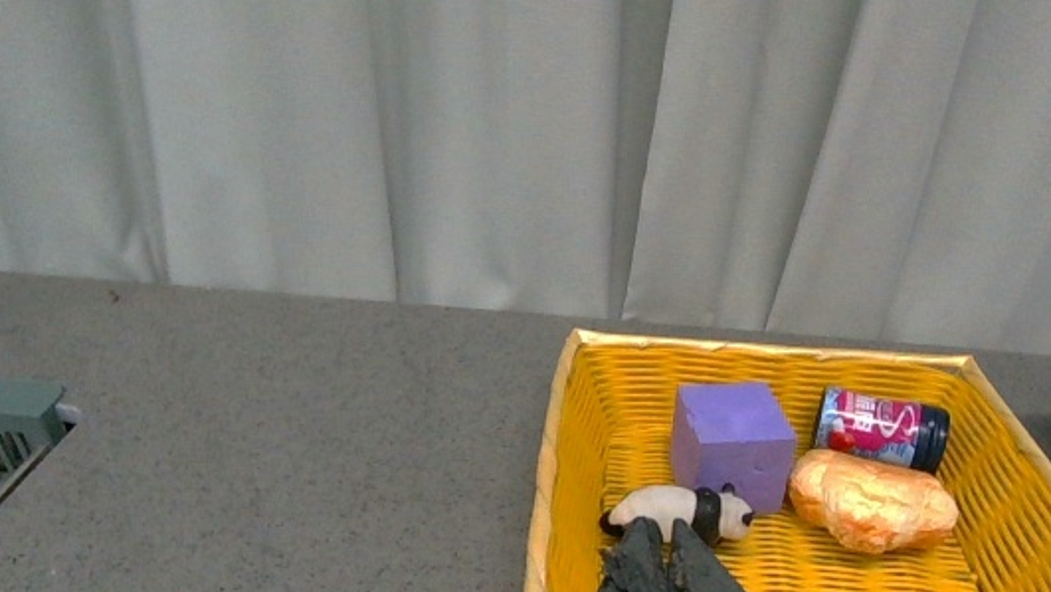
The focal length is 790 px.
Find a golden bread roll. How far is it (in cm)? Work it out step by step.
Pixel: (877, 507)
Edges: (790, 488), (952, 526)
Apparent size = √((952 - 790)² + (526 - 488)²) = 166 px
Real size ≈ 9.1 cm
Distance from the camera = focal length × real size / apparent size = 790 × 9.1 / 166 = 43.3 cm
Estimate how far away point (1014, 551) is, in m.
0.44
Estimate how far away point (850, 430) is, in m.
0.51
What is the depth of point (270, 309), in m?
0.68
